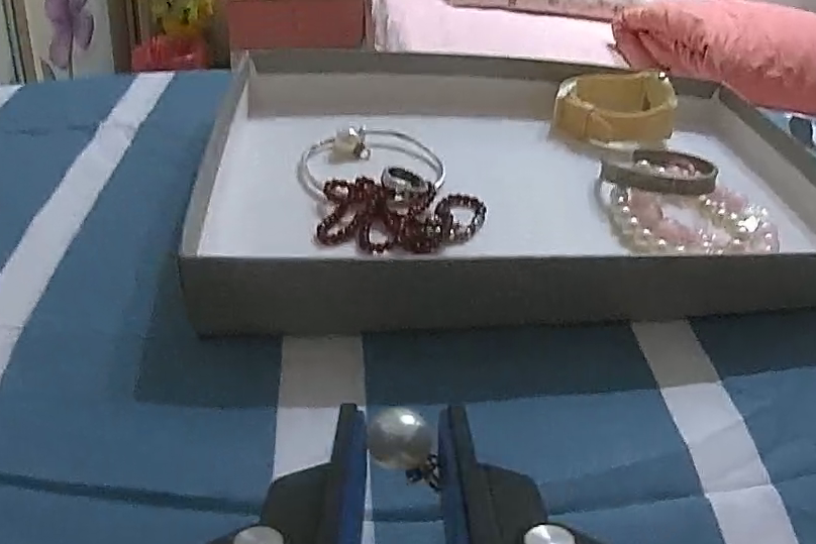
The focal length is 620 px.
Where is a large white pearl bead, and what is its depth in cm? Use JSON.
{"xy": [396, 436], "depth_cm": 11.5}
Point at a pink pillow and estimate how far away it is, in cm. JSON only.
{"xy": [789, 59], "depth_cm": 106.3}
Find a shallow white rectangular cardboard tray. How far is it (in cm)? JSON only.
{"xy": [547, 258], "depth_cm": 20.4}
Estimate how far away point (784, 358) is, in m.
0.219
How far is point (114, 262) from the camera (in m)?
0.242
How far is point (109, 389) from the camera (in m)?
0.189
